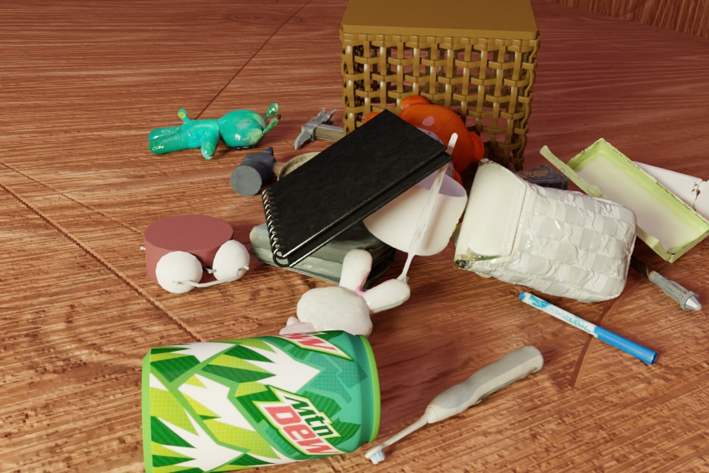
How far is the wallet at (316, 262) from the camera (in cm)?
71.4
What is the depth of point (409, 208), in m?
0.670
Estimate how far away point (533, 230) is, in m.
0.656
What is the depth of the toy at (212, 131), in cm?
101.2
